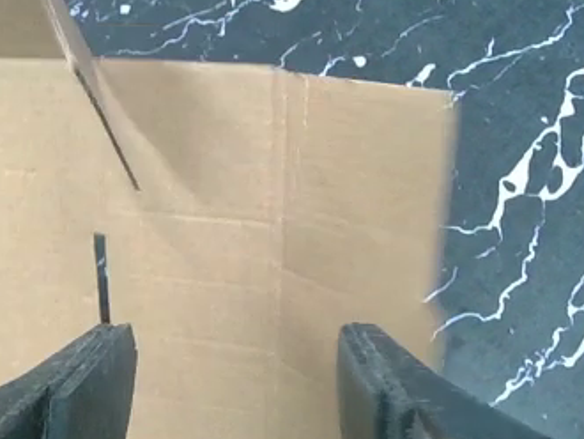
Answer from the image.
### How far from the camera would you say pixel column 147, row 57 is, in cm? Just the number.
37.2

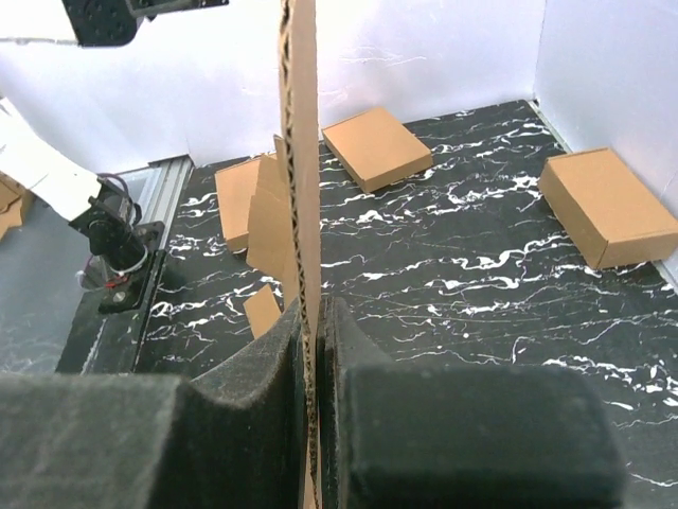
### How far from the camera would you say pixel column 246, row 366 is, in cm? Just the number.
8.1

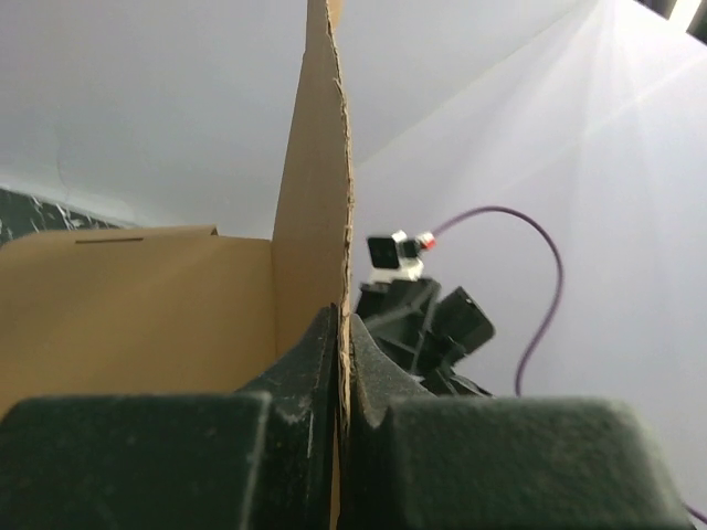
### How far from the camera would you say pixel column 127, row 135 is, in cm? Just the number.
62.2

